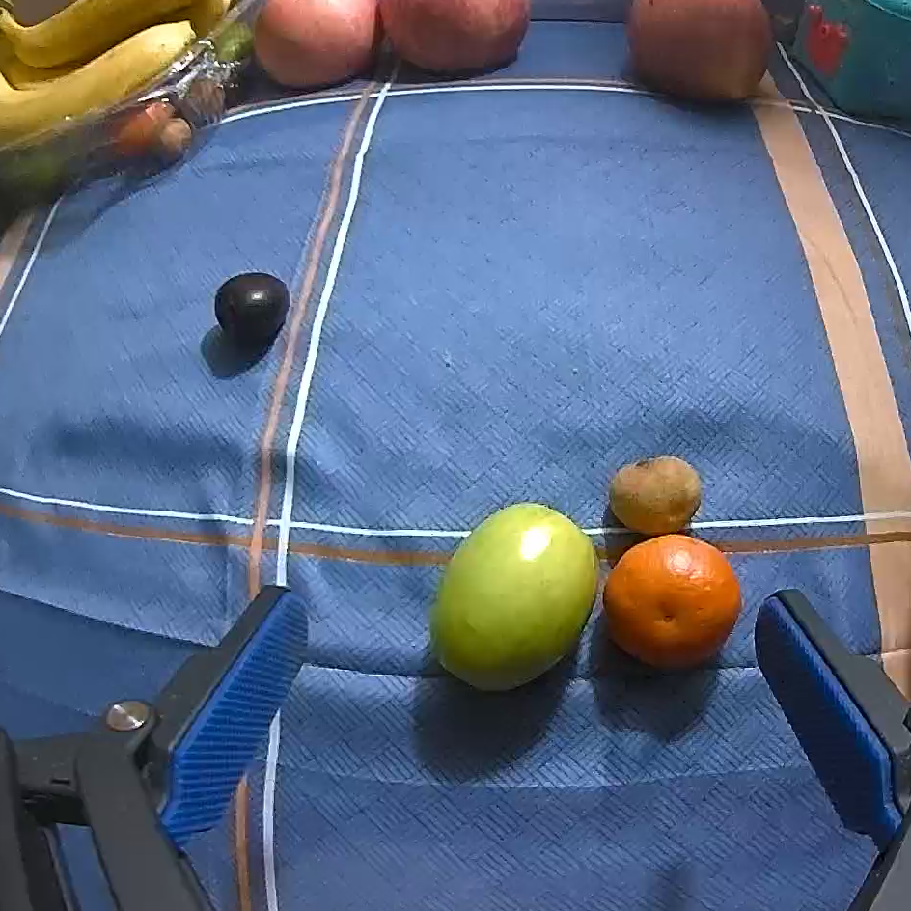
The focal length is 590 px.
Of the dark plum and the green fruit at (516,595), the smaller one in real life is the dark plum.
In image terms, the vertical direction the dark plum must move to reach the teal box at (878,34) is up.
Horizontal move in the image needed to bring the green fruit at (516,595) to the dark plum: left.
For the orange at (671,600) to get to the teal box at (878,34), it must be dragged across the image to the right.
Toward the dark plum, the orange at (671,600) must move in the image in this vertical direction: up.
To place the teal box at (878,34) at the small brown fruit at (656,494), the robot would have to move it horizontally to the left in the image.
